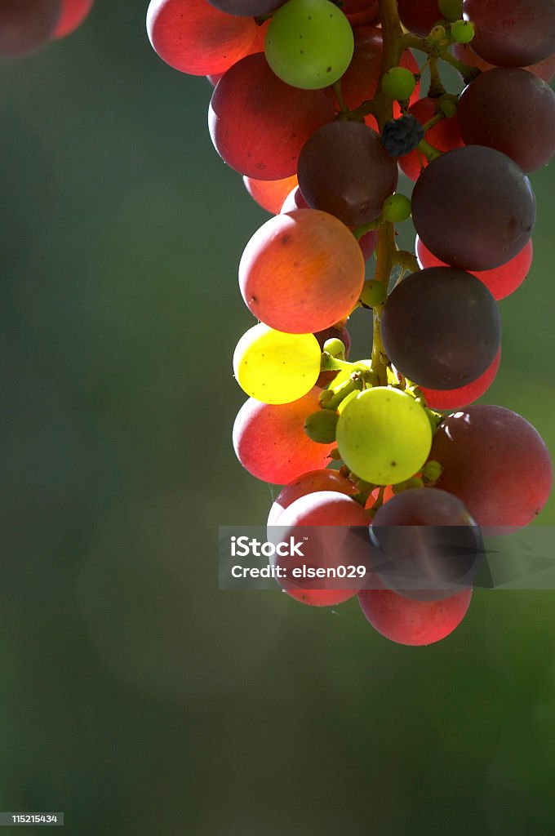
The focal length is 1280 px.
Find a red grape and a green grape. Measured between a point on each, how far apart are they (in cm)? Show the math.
Red grape: at (264, 118), depth ≈ 18.2 cm
Green grape: at (384, 436), depth ≈ 16.5 cm
Gap in the image plane ≈ 4.7 cm
Depth gap = 18.2 - 16.5 = 1.7 cm
Total distance = √(gap in the image plane² + depth gap²) = √(4.7² + 1.7²) = 5.0 cm
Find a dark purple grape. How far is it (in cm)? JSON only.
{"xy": [441, 327], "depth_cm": 16.6}
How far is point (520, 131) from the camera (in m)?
0.175
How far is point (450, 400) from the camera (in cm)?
19.2
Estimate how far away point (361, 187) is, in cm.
17.1
